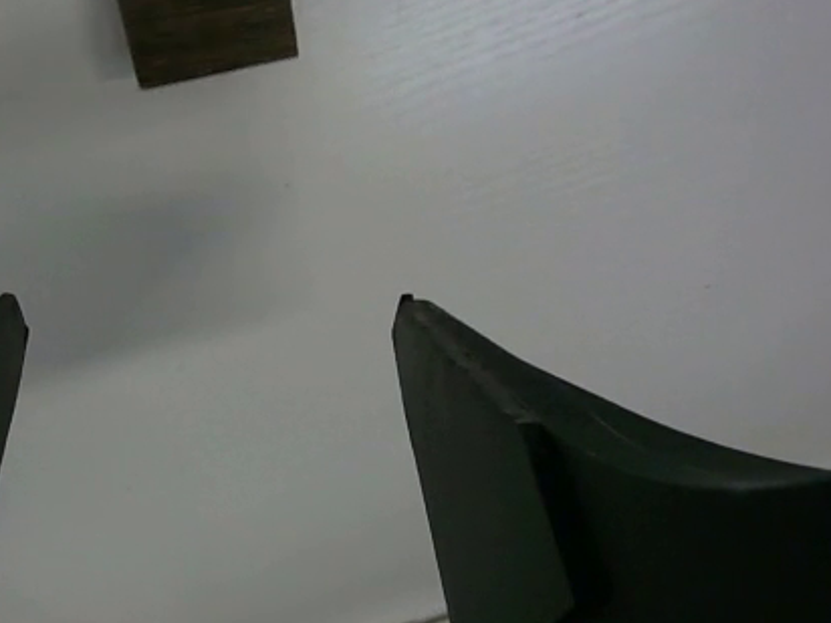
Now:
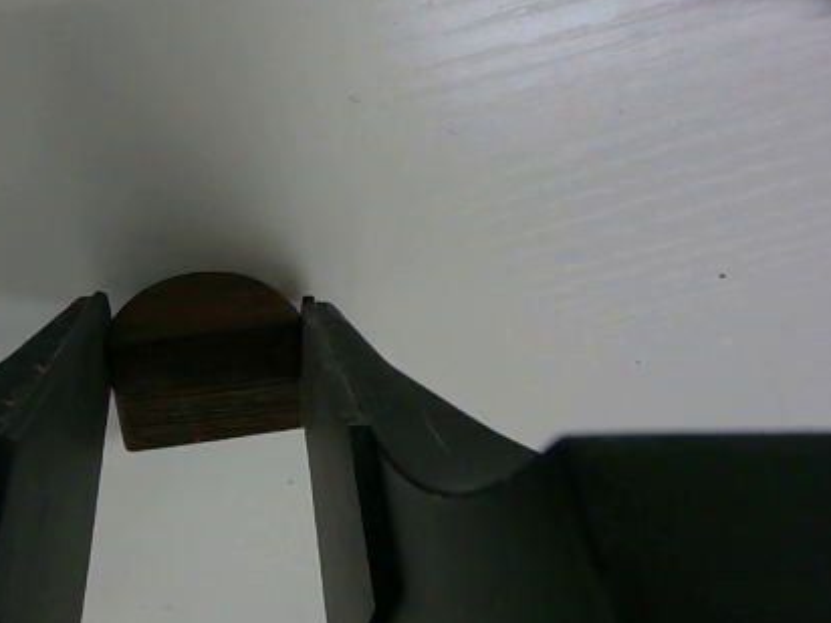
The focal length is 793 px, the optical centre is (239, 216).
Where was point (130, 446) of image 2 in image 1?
[141, 80]
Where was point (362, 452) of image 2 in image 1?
on the gripper
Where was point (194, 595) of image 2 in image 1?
[203, 343]
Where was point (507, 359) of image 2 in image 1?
[467, 12]
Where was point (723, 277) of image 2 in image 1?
out of view
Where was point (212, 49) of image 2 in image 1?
out of view
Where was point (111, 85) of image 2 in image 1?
out of view
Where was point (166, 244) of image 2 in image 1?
out of view
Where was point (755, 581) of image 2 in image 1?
on the gripper
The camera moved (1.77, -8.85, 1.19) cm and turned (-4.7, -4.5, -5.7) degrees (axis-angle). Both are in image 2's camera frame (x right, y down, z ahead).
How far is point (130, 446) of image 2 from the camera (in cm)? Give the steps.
Same point in image 1: (141, 80)
Lens distortion: small
Without the rotation = (141, 80) rotated by (4.7, 4.5, 5.7) degrees = (220, 7)
Parallax in y = 7 - 446 = -439 px
Pixels from centre = 7 - 216 = -209 px
Depth = (focal length * move down - pixels from centre * move ahead) / parallax = (793 * (-8.85) - (-209) * 1.19) / (-439) = (-7018.05 - (-248.71)) / (-439) = -6769.34 / (-439) = 15.4 cm
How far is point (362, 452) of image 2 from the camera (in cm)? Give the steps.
Same point in image 1: it moves with the camera, so can't triangulate
Depth: about 7.6 cm
